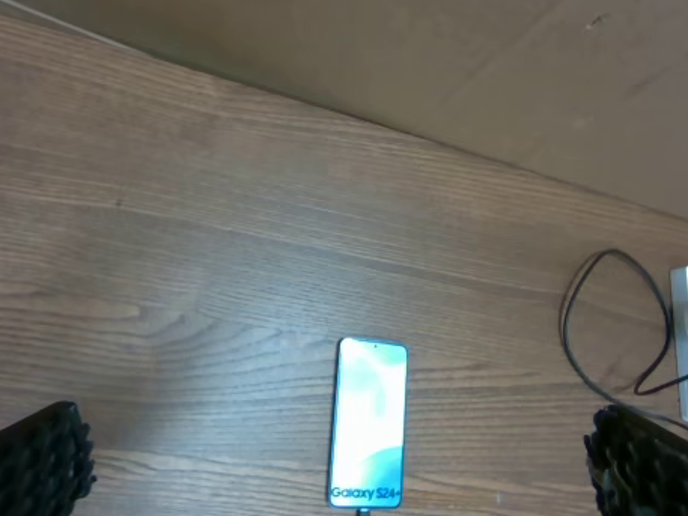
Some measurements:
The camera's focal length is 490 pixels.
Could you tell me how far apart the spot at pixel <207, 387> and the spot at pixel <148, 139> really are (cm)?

24.7

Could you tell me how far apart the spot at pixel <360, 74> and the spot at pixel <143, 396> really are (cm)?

37.0

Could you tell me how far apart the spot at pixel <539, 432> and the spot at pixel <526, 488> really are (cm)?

6.2

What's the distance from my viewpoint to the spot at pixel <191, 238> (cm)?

46.8

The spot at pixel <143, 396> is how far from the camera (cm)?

42.1

